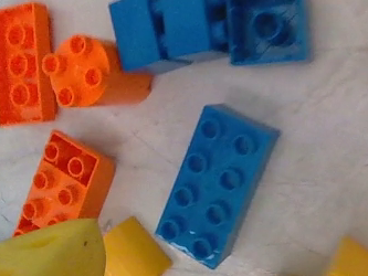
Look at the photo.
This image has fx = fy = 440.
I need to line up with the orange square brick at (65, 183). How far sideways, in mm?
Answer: From here, 91mm left.
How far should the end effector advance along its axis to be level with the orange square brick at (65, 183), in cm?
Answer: Around 9.8cm forward.
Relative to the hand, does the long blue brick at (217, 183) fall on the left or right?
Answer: Going by the photo, left.
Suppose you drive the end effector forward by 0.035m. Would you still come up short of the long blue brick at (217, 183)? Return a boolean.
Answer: true
